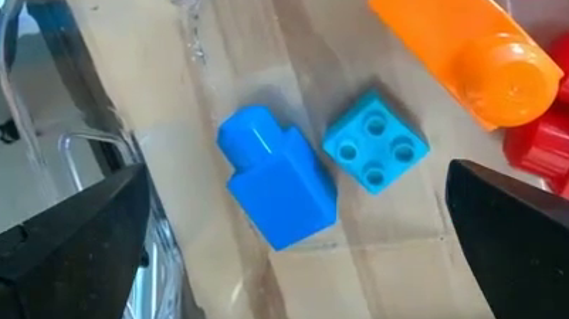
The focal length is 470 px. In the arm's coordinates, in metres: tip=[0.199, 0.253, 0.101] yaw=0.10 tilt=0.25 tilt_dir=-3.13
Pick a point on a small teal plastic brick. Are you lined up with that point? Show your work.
Small teal plastic brick: at (371, 142)
Where the gripper would land: (349, 73)
Gap right in the picture: about 0.012 m
Gap up in the picture: about -0.023 m
Picture right, in the arm's axes = (cos(yaw), sin(yaw)) = (cos(0.10), sin(0.10)) = (0.995, 0.100)
Picture up, in the arm's axes = (-sin(yaw), cos(yaw)) = (-0.100, 0.995)
Move = gap right * picture right + gap up * picture up = 0.012 * (0.995, 0.100) + (-0.023) * (-0.100, 0.995) = (0.014, -0.022) m
New position = tip + move = (0.199, 0.253) + (0.014, -0.022) = (0.213, 0.231) m
Length of the move = sqrt(0.014^2 + (-0.022)^2) = 0.026 m
Lined up (within 0.02 m)? 0.026 >= 0.02, so no
